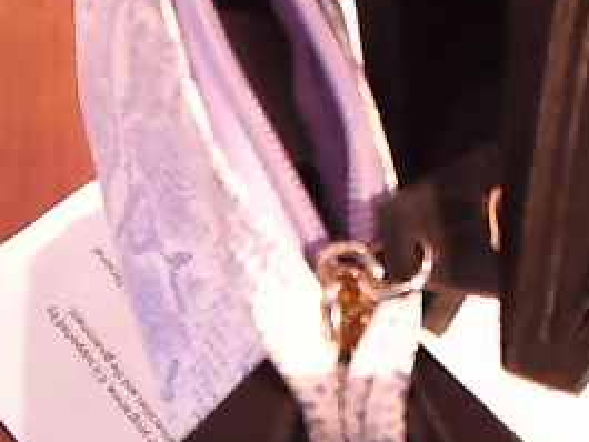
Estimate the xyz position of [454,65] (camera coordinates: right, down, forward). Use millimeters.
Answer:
(24, -23, 147)

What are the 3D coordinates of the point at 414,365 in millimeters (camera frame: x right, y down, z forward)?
(14, 17, 119)

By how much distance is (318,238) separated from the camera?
0.117 meters

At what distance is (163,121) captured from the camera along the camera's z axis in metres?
0.137

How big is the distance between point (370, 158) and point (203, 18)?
0.094ft

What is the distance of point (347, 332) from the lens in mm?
114

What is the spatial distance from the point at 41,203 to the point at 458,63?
18.4 cm

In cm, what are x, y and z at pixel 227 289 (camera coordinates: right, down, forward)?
(-0.8, 0.9, 12.7)

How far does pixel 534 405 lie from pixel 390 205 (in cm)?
26.9

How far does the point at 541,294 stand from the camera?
0.365 ft

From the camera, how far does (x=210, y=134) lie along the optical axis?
0.408 feet

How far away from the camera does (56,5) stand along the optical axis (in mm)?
311

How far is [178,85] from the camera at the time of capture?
129 millimetres

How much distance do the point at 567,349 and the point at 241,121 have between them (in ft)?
0.155

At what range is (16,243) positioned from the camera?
298mm

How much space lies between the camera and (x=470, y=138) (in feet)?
0.478

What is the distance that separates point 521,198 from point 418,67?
0.139 ft

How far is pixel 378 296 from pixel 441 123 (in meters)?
0.042
